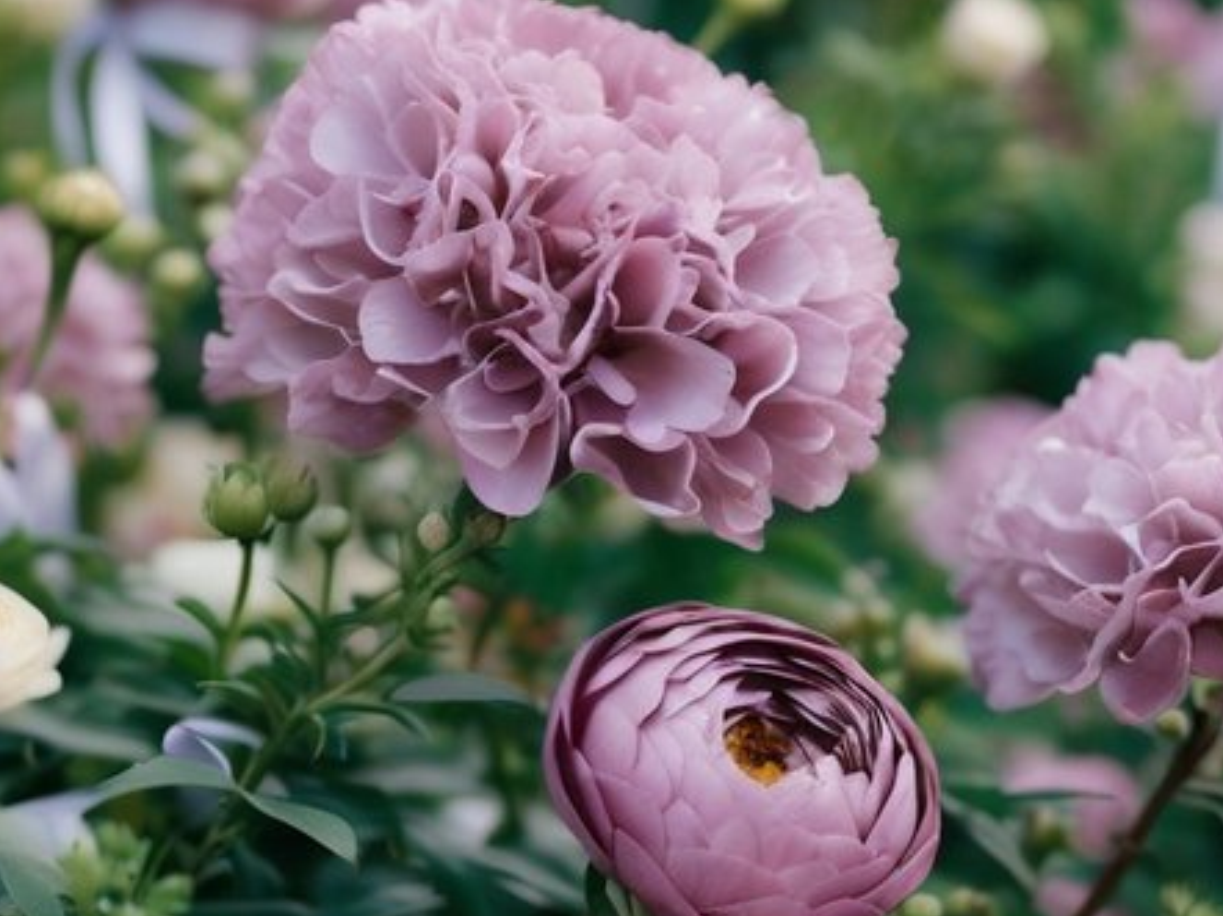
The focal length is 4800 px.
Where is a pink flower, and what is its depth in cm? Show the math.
Location: (560, 267)
Edges: (250, 170), (889, 366)
Span in the image = √((889 − 250)² + (366 − 170)²) = 668 px
Real span ≈ 12.4 cm
Depth = focal length × real span / span in the image = 4800 × 12.4 / 668 = 89.1 cm
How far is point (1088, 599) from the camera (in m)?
0.92
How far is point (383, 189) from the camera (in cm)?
87.9
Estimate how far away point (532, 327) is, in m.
0.88
